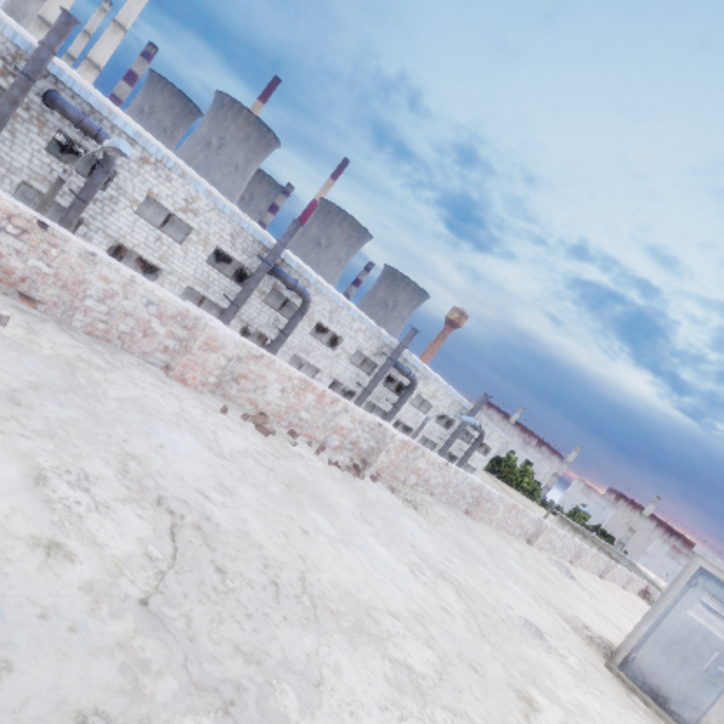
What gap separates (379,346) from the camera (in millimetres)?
39380

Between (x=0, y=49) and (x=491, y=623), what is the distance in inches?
923

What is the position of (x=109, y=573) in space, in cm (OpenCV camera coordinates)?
(-128, 105, 271)

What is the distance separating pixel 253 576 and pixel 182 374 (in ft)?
10.7

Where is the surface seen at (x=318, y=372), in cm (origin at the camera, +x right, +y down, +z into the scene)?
(-312, 62, 3694)

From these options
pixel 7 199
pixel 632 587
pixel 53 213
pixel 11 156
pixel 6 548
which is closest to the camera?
pixel 6 548

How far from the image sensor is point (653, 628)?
904 cm

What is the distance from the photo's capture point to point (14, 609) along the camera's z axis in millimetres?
2122

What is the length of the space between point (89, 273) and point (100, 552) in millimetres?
3464

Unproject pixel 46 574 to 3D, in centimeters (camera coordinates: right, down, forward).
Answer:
(-143, 95, 240)

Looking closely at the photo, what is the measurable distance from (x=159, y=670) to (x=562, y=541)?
18.4m

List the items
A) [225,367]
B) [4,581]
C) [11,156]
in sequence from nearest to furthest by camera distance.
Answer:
[4,581] → [225,367] → [11,156]

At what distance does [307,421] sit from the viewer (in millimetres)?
8499

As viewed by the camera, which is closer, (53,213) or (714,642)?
(714,642)

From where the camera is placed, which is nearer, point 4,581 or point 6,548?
point 4,581

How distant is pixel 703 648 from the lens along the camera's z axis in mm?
8674

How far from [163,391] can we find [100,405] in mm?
1423

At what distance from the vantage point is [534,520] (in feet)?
54.0

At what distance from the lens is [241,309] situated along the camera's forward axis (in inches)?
1203

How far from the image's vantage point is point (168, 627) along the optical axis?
2700mm

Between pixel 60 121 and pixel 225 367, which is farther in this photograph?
pixel 60 121

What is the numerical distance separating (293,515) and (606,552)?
69.5 metres

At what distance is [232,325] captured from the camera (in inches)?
1209
